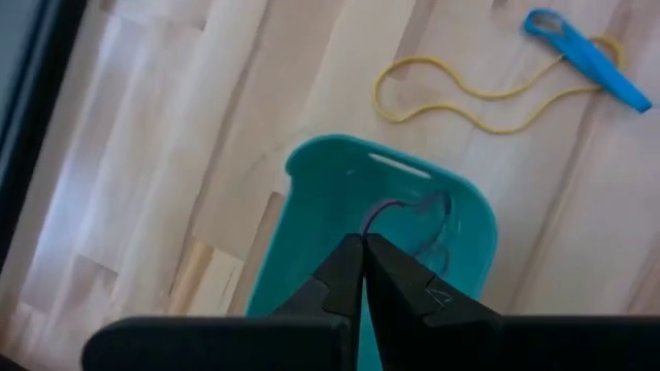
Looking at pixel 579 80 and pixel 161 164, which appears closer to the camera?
pixel 579 80

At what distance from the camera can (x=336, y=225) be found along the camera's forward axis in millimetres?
214

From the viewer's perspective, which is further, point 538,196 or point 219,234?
point 219,234

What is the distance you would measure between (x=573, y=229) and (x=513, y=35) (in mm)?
120

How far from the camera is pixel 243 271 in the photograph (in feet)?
0.750

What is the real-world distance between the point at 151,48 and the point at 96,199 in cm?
11.8

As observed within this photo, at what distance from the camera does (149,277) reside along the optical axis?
0.241 meters

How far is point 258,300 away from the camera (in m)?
0.194

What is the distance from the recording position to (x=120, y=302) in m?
0.245

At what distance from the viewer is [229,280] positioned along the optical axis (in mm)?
231

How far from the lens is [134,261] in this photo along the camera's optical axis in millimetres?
243

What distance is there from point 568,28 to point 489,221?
0.445ft

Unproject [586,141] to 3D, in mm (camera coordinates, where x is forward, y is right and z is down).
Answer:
(192, 147, -27)

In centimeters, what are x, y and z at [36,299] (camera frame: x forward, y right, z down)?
(25.8, -23.1, 8.6)

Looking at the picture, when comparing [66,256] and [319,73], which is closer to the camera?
[319,73]

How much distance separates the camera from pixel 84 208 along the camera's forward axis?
24.9 cm

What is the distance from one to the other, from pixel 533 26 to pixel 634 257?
146 millimetres

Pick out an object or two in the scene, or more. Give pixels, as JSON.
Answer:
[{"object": "grey rubber band", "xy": [387, 203]}]
